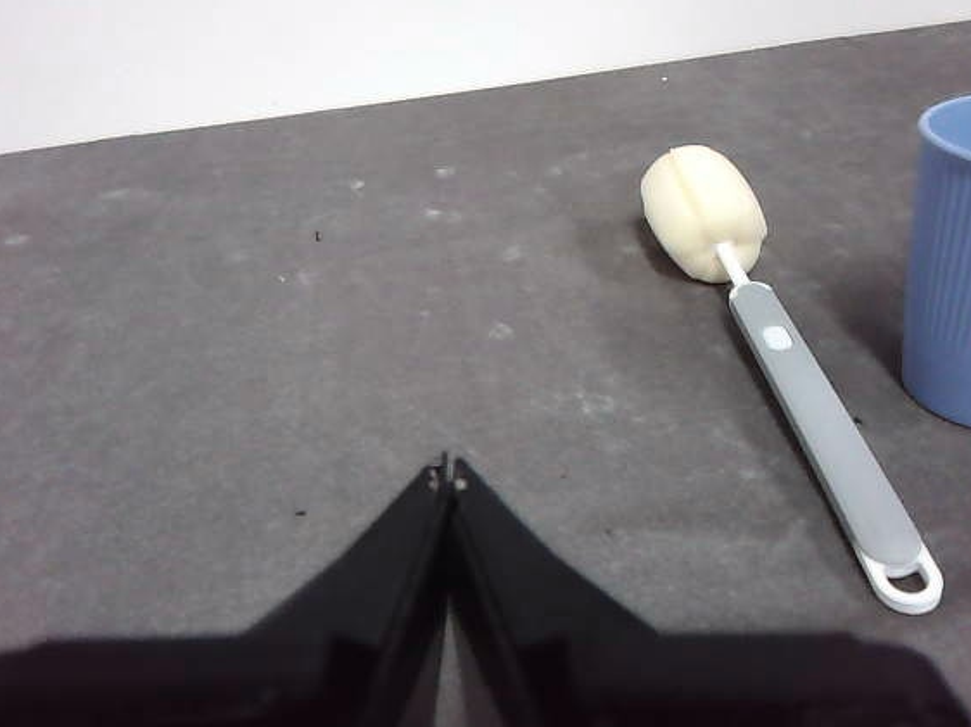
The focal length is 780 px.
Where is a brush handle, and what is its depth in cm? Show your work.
Location: (876, 524)
Opposite edges: (810, 460), (858, 434)
Span in the image = √((858 − 810)² + (460 − 434)²) = 55 px
Actual span ≈ 1.9 cm
Depth = focal length × actual span ÷ span in the image = 780 × 1.9 ÷ 55 = 26.9 cm
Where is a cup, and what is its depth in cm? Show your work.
Location: (945, 278)
Opposite edges: (944, 102), (944, 417)
Span in the image = 417 − 102 = 315 px
Actual span ≈ 11.6 cm
Depth = focal length × actual span ÷ span in the image = 780 × 11.6 ÷ 315 = 28.7 cm
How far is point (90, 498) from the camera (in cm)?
31.5
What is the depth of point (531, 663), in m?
0.068
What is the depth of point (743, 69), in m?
0.685
